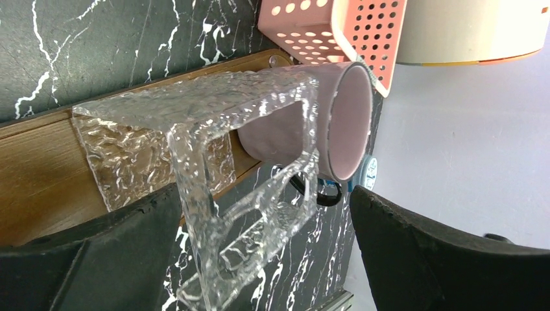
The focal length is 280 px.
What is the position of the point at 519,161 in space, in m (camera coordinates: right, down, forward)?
(0.519, 0.007, 0.575)

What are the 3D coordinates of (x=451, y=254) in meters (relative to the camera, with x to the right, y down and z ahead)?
(0.044, 0.023, 0.067)

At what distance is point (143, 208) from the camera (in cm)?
10.6

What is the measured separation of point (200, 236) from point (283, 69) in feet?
0.495

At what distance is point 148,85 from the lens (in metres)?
0.166

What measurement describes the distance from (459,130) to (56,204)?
745 millimetres

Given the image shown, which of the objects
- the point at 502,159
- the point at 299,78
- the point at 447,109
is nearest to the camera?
the point at 299,78

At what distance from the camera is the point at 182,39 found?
0.686 feet

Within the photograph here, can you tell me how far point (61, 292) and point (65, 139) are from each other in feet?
0.326

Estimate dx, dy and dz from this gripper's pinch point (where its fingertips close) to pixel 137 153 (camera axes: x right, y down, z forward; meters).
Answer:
(-0.077, -0.020, 0.018)

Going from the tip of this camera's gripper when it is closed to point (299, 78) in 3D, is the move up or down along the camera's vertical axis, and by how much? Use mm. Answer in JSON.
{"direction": "up", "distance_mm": 62}

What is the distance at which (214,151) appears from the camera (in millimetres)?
218

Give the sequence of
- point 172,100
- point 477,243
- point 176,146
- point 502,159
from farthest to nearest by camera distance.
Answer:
point 502,159, point 172,100, point 176,146, point 477,243

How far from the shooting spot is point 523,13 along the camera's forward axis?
15.54 inches

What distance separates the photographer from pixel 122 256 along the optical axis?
90mm

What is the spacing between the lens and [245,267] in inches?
5.78

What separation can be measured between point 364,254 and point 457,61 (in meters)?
0.451

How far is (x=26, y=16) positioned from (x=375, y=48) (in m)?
0.387

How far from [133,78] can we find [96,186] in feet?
0.249

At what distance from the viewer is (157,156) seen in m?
0.180

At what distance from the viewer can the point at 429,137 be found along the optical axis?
0.670 metres

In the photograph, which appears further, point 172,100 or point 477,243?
point 172,100

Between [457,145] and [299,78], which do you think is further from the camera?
[457,145]

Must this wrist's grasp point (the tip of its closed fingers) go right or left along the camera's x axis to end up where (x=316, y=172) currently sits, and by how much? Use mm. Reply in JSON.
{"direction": "right", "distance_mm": 33}

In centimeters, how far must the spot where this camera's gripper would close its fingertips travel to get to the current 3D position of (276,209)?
1.4

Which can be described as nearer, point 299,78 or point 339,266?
point 299,78

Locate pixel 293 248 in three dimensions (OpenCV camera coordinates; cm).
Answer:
(3.5, 13.5, 41.8)
